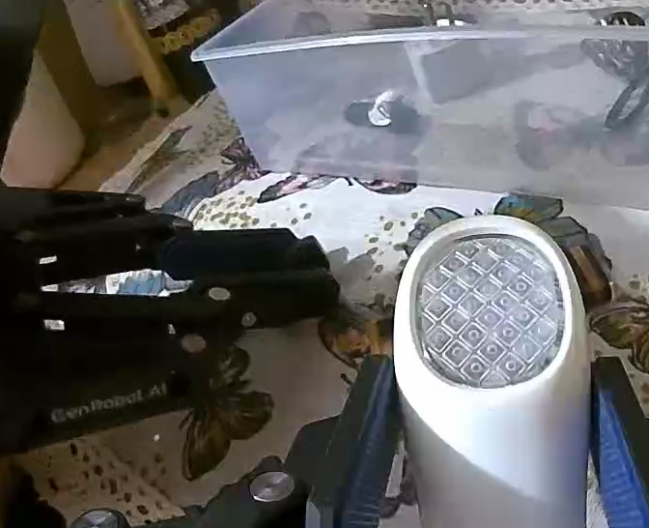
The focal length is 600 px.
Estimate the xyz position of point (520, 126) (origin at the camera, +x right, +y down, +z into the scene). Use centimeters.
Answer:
(6.7, -4.8, 19.5)

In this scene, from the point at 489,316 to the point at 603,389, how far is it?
0.081 feet

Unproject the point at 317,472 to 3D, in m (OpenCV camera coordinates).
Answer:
(-0.002, 0.030, 0.084)

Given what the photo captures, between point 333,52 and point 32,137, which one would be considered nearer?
point 333,52

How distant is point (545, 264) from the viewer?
108mm

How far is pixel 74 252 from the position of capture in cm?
20.1

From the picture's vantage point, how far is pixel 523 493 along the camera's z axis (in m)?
0.087

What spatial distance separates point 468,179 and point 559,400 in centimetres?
15.1

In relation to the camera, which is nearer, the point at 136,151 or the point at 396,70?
the point at 396,70

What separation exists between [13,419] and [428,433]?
10.0 cm

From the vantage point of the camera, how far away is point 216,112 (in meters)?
0.402

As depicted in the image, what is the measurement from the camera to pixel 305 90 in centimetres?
24.7

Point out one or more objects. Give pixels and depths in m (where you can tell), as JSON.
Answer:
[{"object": "round lens", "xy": [491, 311], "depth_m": 0.105}, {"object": "clear plastic box", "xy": [531, 72]}]

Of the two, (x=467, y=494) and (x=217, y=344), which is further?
(x=217, y=344)

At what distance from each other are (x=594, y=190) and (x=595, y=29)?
66 millimetres

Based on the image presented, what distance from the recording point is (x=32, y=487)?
21.7 centimetres

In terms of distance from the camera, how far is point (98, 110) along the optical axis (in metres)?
0.537

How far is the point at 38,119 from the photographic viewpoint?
447 millimetres
